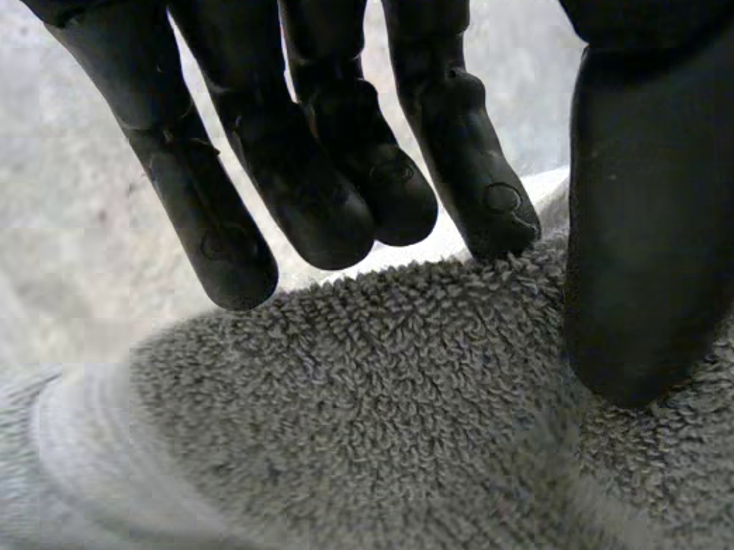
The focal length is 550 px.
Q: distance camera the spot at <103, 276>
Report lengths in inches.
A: approximately 20 in
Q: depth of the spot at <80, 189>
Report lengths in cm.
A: approximately 51 cm
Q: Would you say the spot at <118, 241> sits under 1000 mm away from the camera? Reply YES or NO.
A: YES
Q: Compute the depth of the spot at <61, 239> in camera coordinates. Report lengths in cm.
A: approximately 50 cm
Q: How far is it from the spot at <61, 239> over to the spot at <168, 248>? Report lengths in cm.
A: approximately 9 cm
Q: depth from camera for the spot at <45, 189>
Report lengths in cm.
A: approximately 50 cm
